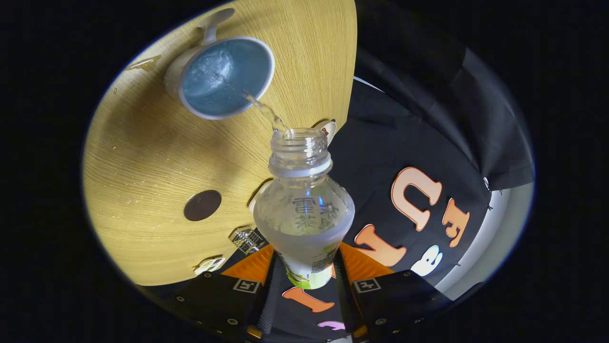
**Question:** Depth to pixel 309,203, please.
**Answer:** About 0.078 m.

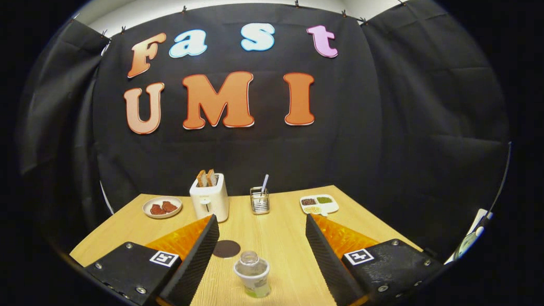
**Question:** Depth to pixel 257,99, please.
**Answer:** About 0.747 m.

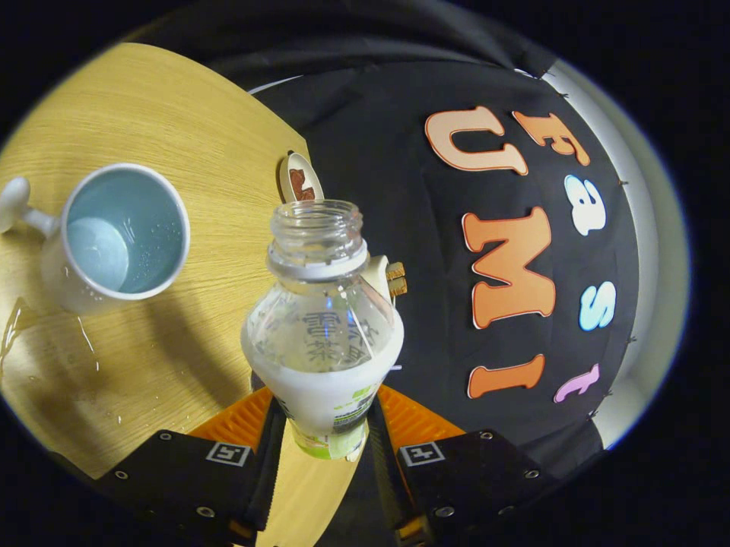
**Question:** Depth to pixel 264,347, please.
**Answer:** About 0.076 m.

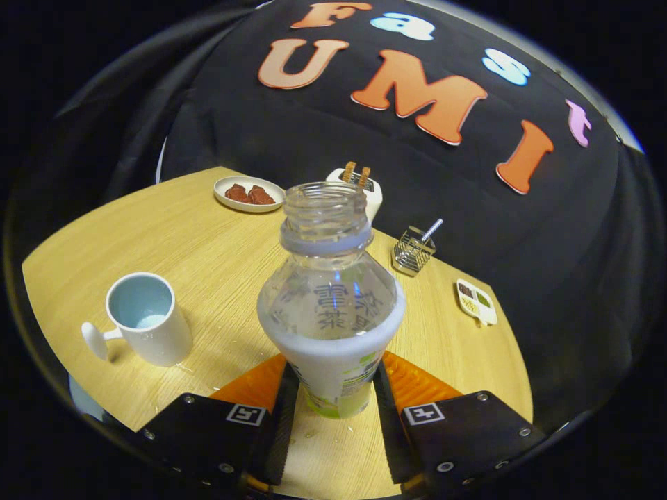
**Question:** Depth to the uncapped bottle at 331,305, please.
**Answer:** About 0.075 m.

